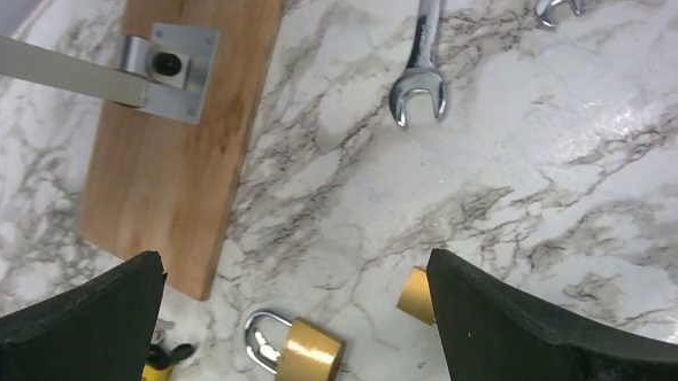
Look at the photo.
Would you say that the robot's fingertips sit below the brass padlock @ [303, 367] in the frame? no
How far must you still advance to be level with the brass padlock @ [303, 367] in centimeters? 6.2 cm
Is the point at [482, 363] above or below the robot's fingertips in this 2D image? below
